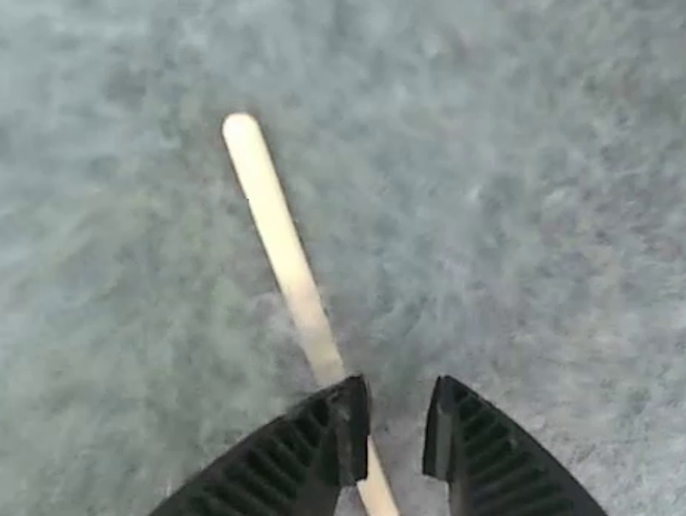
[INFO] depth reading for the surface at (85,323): 12.6 centimeters
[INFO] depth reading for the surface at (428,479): 15.1 centimeters
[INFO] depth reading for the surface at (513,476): 10.1 centimeters
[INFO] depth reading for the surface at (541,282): 14.3 centimeters
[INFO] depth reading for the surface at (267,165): 12.4 centimeters
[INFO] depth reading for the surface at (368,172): 12.9 centimeters
